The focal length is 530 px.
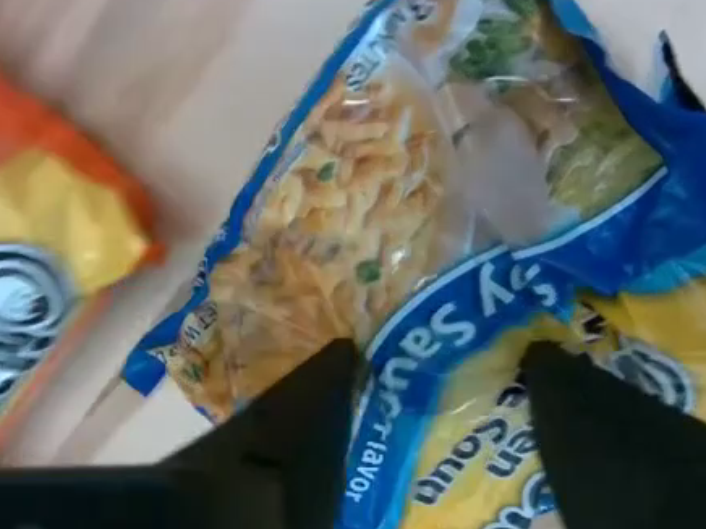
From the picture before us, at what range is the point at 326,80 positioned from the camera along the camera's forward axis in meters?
0.096

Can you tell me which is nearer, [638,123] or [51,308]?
[638,123]

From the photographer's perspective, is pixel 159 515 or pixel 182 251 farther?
pixel 182 251

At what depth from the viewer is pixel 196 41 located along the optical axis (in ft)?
0.354

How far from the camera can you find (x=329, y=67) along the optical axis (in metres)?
0.095

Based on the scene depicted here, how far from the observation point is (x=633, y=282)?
0.086 metres

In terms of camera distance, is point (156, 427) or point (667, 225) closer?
point (667, 225)

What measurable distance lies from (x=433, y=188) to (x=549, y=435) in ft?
0.157

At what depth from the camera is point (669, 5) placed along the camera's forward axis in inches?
3.58

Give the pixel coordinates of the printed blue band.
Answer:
[450,340]

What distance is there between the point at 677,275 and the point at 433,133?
0.159 feet

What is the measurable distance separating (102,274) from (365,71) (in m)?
0.066

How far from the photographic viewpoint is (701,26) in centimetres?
9.1

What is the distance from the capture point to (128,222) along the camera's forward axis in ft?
0.364

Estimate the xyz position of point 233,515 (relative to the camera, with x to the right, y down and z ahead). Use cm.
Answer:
(-1.1, 2.2, 4.7)

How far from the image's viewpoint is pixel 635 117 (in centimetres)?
8.2

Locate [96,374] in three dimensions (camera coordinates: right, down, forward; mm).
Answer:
(-72, 31, 153)

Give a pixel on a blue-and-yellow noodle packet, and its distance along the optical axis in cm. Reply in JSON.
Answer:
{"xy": [483, 219], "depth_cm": 8.9}

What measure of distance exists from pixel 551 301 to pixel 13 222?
0.101m
